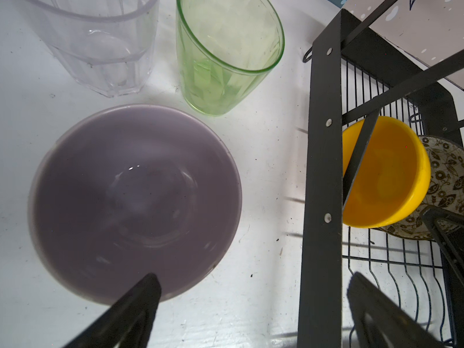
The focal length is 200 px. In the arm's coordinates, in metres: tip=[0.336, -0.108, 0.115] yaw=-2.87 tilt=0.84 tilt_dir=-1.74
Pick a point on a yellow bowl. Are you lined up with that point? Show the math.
Yellow bowl: at (391, 183)
Spot straight below the gripper: (202, 257)
Offset right in the picture ~ 0.166 m
Offset up in the picture ~ 0.064 m
Picture right, in the arm's axes = (cos(yaw), sin(yaw)) = (cos(-2.87), sin(-2.87)) = (-0.963, -0.268)
Picture up, in the arm's axes = (-sin(yaw), cos(yaw)) = (0.268, -0.963)
Move = offset right * picture right + offset up * picture up = 0.166 * (-0.963, -0.268) + 0.064 * (0.268, -0.963) = (-0.143, -0.106) m
Target = tip + move = (0.336, -0.108) + (-0.143, -0.106) = (0.193, -0.214) m
Length of the move = sqrt((-0.143)**2 + (-0.106)**2) = 0.178 m
Lined up (within 0.02 m)? 0.178 >= 0.02, so no
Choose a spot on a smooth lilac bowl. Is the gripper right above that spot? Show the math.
Smooth lilac bowl: at (134, 208)
Spot straight below the gripper: (202, 257)
Offset right in the picture ~ -0.060 m
Offset up in the picture ~ 0.039 m
Picture right, in the arm's axes = (cos(yaw), sin(yaw)) = (cos(-2.87), sin(-2.87)) = (-0.963, -0.268)
Picture up, in the arm's axes = (-sin(yaw), cos(yaw)) = (0.268, -0.963)
Move = offset right * picture right + offset up * picture up = -0.060 * (-0.963, -0.268) + 0.039 * (0.268, -0.963) = (0.068, -0.021) m
Target = tip + move = (0.336, -0.108) + (0.068, -0.021) = (0.404, -0.129) m
Length of the move = sqrt(0.068**2 + (-0.021)**2) = 0.071 m
Lined up (within 0.02 m)? 0.071 >= 0.02, so no
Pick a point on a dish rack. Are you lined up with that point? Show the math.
Dish rack: at (366, 81)
Spot straight below the gripper: (202, 257)
Offset right in the picture ~ 0.263 m
Offset up in the picture ~ 0.253 m
Picture right, in the arm's axes = (cos(yaw), sin(yaw)) = (cos(-2.87), sin(-2.87)) = (-0.963, -0.268)
Picture up, in the arm's axes = (-sin(yaw), cos(yaw)) = (0.268, -0.963)
Move = offset right * picture right + offset up * picture up = 0.263 * (-0.963, -0.268) + 0.253 * (0.268, -0.963) = (-0.185, -0.314) m
Target = tip + move = (0.336, -0.108) + (-0.185, -0.314) = (0.151, -0.422) m
Length of the move = sqrt((-0.185)**2 + (-0.314)**2) = 0.364 m
Lined up (within 0.02 m)? 0.364 >= 0.02, so no
